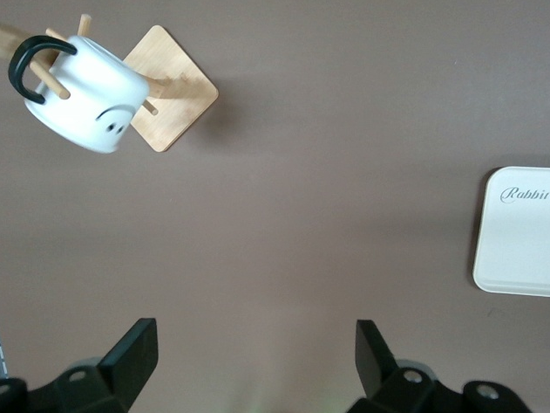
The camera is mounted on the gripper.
Input: Give the depth of the point at <132, 82> relative to the camera. In inches, please. Return JSON.
Output: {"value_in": 13.3}
Input: Tell me the distance from the camera to the point at <343, 216>. In inches, please. Return JSON.
Output: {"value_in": 23.9}
Input: Of the point at <477, 79> and the point at <112, 65>, which is a longer way from the camera? Return JSON.
Output: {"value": "point at <477, 79>"}
Input: Seen from the camera, which is farther off, the point at <186, 371> or the point at <220, 142>? Return JSON.
Output: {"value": "point at <186, 371>"}
Input: Report the point-to-point distance between the point at <186, 371> and the point at <343, 216>. In inches, please. Return JSON.
Output: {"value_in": 18.5}
Input: For the log: distance between the point at <112, 65> and the point at <97, 233> (inches)? Return JSON.
Output: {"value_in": 17.9}
